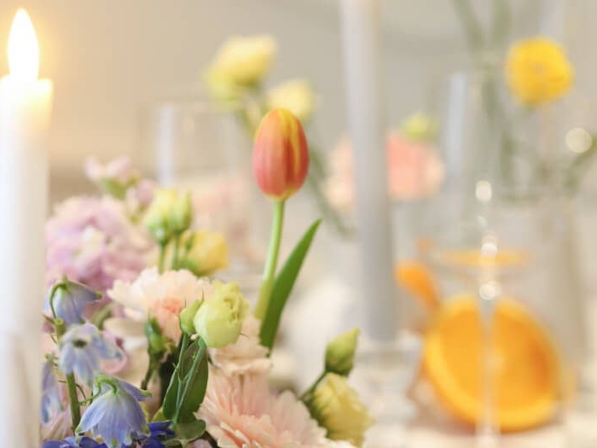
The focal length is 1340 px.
Pixel (x=386, y=420) and the green leaf at (x=285, y=287) sit about 34.3cm from each other.
A string stretched from pixel (x=116, y=418) to pixel (x=100, y=424) would measure 0.9cm.
Looking through the camera, the green leaf at (x=285, y=287) is about 77.2cm away.
From where the picture was taken, pixel (x=386, y=420) is about 108.1cm away.
The estimated depth of pixel (x=100, y=424) from the camera is 66.7cm.
